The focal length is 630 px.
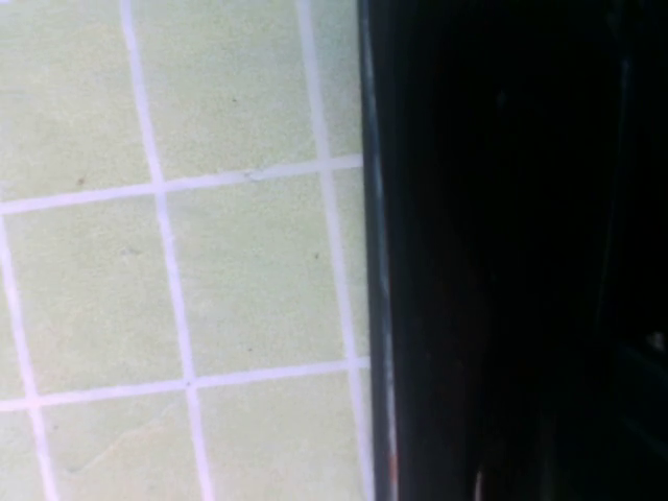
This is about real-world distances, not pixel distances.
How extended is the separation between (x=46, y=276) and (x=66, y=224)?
0.014m

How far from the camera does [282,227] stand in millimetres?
154

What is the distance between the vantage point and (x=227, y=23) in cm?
14.9

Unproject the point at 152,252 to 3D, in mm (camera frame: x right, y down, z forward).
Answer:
(-44, -3, 157)

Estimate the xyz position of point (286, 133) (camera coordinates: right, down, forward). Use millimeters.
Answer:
(-11, -31, 151)

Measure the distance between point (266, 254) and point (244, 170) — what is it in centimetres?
2.1

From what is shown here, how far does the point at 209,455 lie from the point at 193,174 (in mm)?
72

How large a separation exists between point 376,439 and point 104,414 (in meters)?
0.070

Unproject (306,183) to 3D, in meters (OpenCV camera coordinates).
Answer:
(-0.006, -0.020, 0.152)

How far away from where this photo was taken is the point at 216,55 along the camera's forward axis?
0.491 ft

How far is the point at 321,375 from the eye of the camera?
159mm

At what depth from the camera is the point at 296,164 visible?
0.152 metres

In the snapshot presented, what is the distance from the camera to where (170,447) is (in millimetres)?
163

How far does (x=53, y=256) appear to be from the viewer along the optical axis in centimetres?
15.9

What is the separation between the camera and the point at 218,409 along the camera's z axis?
161mm

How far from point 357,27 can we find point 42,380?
11.7 cm

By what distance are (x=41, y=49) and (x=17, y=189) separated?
0.034 metres

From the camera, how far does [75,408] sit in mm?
164
